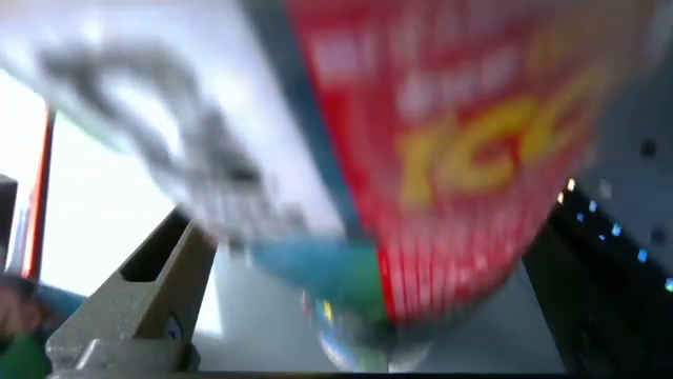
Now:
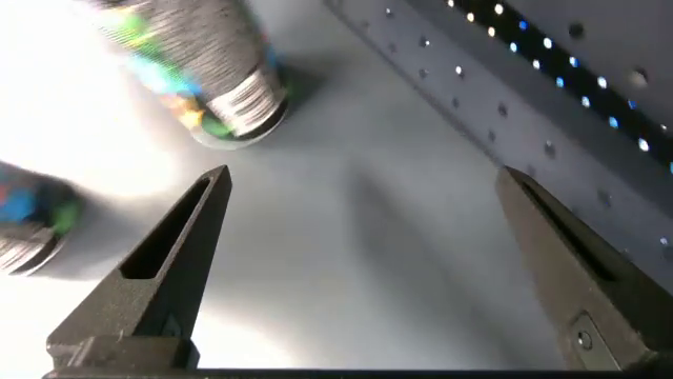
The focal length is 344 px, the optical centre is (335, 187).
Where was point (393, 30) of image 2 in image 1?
hidden
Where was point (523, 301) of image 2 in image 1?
out of view
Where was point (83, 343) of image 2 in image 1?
on the gripper
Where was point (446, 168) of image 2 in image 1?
out of view
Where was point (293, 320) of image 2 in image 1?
out of view
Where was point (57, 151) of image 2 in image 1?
hidden
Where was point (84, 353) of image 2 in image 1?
on the gripper
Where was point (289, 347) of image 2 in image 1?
out of view
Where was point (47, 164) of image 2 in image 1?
hidden
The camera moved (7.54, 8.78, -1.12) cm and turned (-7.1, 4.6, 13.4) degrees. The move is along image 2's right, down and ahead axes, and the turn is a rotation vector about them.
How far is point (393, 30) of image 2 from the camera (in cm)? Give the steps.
Match in image 1: hidden, so can't triangulate
Depth by eye ≈ 18.3 cm
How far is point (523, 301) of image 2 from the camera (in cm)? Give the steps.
Match in image 1: out of view, so can't triangulate
Depth by eye ≈ 15.5 cm
